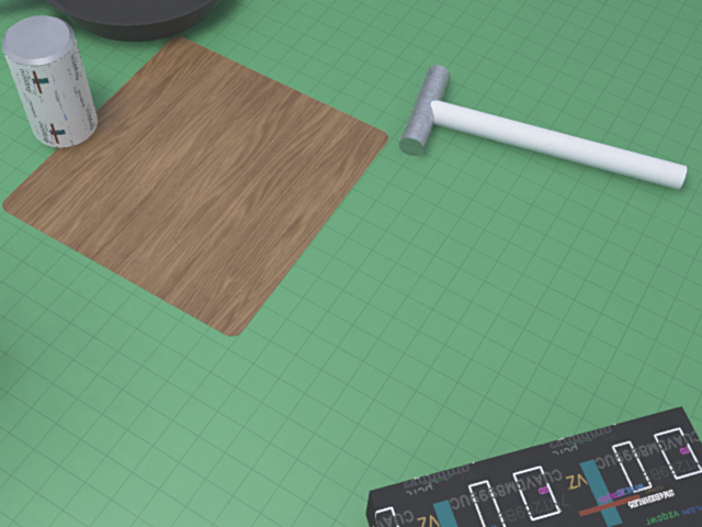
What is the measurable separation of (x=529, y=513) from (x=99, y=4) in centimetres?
73.6

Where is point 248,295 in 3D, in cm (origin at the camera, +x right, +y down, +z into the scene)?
(-9.5, 3.0, 84.7)

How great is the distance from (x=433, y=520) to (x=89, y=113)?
529 millimetres

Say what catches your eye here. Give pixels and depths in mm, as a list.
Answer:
- hammer [524, 136]: 942 mm
- can [51, 80]: 854 mm

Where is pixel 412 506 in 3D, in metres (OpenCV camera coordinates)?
(0.046, 0.182, 0.686)

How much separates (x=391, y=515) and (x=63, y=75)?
502 mm

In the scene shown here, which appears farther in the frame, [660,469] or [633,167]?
[633,167]

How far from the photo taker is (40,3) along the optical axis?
1053mm

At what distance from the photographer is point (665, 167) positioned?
3.027ft

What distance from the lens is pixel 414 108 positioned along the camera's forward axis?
959 mm

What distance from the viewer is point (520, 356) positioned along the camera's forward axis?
825mm

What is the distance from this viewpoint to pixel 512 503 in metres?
0.691

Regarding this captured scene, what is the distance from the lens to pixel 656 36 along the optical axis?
41.96 inches

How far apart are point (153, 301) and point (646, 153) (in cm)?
53.0

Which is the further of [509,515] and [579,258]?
[579,258]

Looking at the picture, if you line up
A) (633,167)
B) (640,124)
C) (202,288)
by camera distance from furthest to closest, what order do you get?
1. (640,124)
2. (633,167)
3. (202,288)

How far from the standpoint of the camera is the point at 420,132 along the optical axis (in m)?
0.935

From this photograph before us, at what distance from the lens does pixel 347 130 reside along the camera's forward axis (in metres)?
0.965
